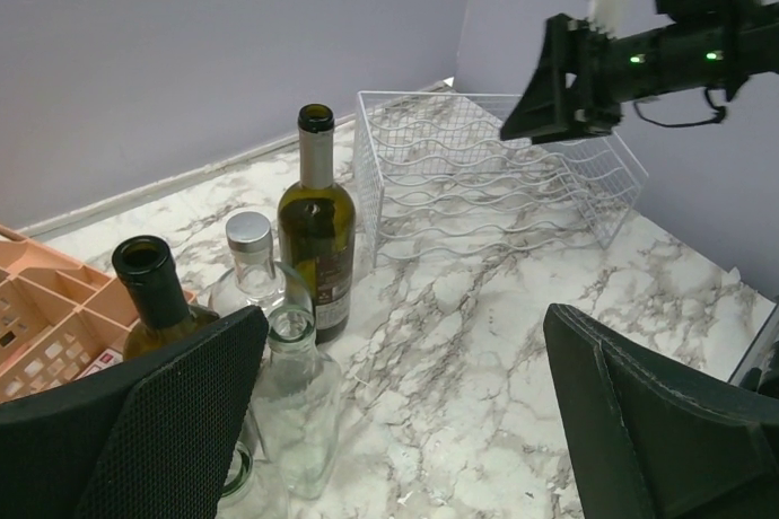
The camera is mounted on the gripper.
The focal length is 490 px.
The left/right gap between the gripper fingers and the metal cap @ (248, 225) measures 128 millimetres left.
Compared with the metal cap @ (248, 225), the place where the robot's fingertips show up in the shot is lower.
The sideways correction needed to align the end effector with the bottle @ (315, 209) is 92 millimetres left.
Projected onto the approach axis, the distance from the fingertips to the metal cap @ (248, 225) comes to 177 millimetres.
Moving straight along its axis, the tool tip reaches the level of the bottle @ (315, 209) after 233 millimetres.
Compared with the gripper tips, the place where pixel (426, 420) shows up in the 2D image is lower.
